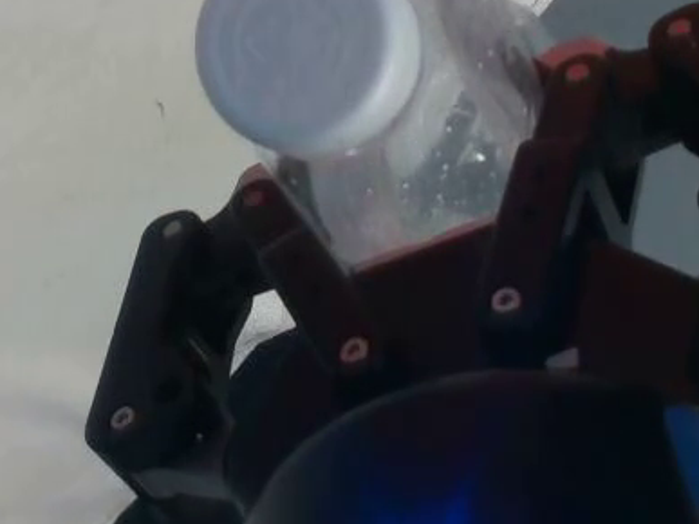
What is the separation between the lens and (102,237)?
582mm

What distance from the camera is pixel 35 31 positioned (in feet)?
1.355

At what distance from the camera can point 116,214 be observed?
1.869 feet

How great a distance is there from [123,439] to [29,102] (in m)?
0.322

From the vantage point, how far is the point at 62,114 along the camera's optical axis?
469 millimetres

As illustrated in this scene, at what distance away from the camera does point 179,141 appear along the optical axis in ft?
1.800

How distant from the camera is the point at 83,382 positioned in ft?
2.415

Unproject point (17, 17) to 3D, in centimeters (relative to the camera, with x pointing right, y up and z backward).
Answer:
(-12.4, 9.1, -40.1)

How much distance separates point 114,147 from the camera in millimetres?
517

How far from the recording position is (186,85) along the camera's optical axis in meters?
0.511

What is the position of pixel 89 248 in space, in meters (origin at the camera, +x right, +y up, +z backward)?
(-0.140, 0.007, -0.583)

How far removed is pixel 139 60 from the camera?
47.1cm

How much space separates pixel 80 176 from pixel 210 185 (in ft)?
0.337

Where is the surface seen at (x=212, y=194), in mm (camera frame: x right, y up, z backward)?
(-78, 38, -617)
